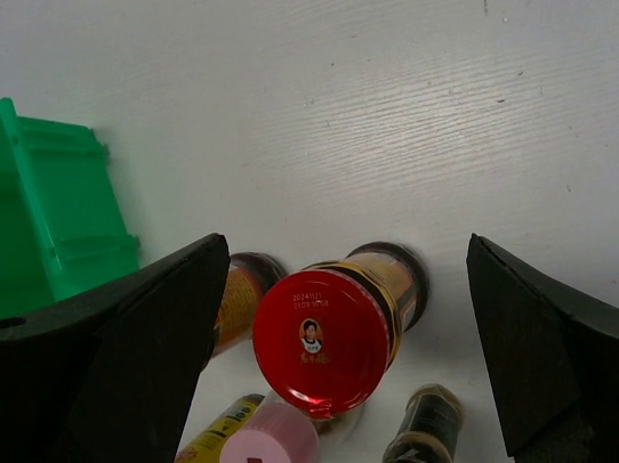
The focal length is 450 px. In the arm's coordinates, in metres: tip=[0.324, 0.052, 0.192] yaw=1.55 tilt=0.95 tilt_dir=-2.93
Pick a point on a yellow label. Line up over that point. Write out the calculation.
Yellow label: at (219, 429)
Spot straight below the gripper: (431, 226)
Offset right in the image ≈ -0.136 m
Offset up in the image ≈ -0.142 m
Image right, in the arm's axes = (cos(yaw), sin(yaw)) = (cos(1.55), sin(1.55)) = (0.021, 1.000)
Image up, in the arm's axes = (-sin(yaw), cos(yaw)) = (-1.000, 0.021)
Move = offset right × image right + offset up × image up = -0.136 × (0.021, 1.000) + (-0.142) × (-1.000, 0.021) = (0.139, -0.139) m
Target = tip + move = (0.324, 0.052) + (0.139, -0.139) = (0.463, -0.087) m
Distance to move = √(0.139² + (-0.139)²) = 0.197 m
Lined up before the move (within 0.02 m)? 0.197 ≥ 0.02, so no
